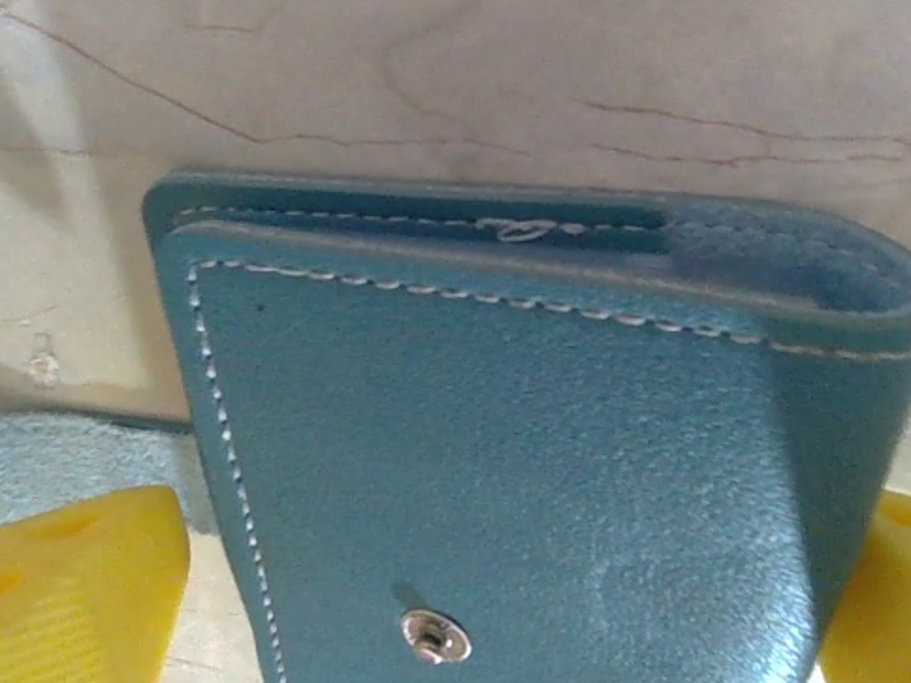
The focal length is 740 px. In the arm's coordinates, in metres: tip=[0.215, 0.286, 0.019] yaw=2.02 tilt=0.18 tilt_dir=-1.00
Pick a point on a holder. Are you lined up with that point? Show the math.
Holder: at (520, 448)
Going straight down, the gripper lands at: (484, 522)
Offset right in the image: about 0.006 m
Offset up in the image: about 0.024 m
Image right, in the arm's axes = (cos(yaw), sin(yaw)) = (cos(2.02), sin(2.02)) = (-0.434, 0.901)
Image up, in the arm's axes = (-sin(yaw), cos(yaw)) = (-0.901, -0.434)
Move = offset right * image right + offset up * image up = 0.006 * (-0.434, 0.901) + 0.024 * (-0.901, -0.434) = (-0.024, -0.005) m
Goal = tip + move = (0.215, 0.286) + (-0.024, -0.005) = (0.191, 0.281) m
Length of the move = sqrt((-0.024)^2 + (-0.005)^2) = 0.025 m
Lined up (within 0.02 m)? 0.025 >= 0.02, so no
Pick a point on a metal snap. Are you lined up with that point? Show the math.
Metal snap: at (428, 638)
Going straight down, the gripper lands at: (484, 522)
Offset right in the image: about -0.005 m
Offset up in the image: about -0.011 m
Image right, in the arm's axes = (cos(yaw), sin(yaw)) = (cos(2.02), sin(2.02)) = (-0.434, 0.901)
Image up, in the arm's axes = (-sin(yaw), cos(yaw)) = (-0.901, -0.434)
Move = offset right * image right + offset up * image up = -0.005 * (-0.434, 0.901) + (-0.011) * (-0.901, -0.434) = (0.012, 0.000) m
Goal = tip + move = (0.215, 0.286) + (0.012, 0.000) = (0.227, 0.286) m
Length of the move = sqrt(0.012^2 + 0.000^2) = 0.012 m
Lined up (within 0.02 m)? 0.012 < 0.02, so yes
